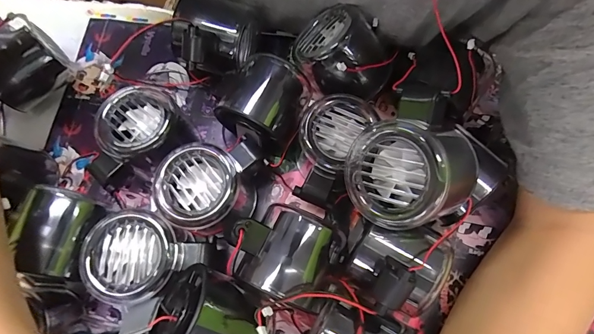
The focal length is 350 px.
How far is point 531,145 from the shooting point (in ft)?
0.653

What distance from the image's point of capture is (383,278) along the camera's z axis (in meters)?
0.191

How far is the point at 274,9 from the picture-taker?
27.9 centimetres

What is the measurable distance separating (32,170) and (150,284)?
15.9cm

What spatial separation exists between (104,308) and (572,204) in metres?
0.307

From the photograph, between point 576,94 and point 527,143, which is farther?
point 527,143

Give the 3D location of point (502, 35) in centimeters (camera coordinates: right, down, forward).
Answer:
(13.3, -8.5, 22.5)

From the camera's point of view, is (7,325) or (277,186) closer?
(7,325)

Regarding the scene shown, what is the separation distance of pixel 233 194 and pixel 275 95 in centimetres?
8.0

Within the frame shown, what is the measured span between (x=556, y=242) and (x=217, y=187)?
0.205 meters

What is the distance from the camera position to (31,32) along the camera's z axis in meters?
0.265

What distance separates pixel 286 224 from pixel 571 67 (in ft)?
0.574

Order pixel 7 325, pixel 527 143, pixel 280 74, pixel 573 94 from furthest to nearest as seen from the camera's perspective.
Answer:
pixel 280 74 > pixel 527 143 > pixel 573 94 > pixel 7 325

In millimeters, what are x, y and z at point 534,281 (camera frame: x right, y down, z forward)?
(132, 63, 193)

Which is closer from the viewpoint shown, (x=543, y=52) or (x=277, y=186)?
(x=543, y=52)

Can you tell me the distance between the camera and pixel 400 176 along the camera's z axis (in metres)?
0.187

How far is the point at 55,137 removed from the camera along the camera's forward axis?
0.291 meters

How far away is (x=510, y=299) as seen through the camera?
0.631ft

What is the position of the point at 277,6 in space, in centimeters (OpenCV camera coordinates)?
(-1.6, -12.6, 27.4)

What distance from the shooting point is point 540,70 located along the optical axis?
0.602 feet

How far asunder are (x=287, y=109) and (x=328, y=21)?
0.233ft

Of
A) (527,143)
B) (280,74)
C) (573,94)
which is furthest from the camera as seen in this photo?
(280,74)

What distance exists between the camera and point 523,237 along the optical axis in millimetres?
215
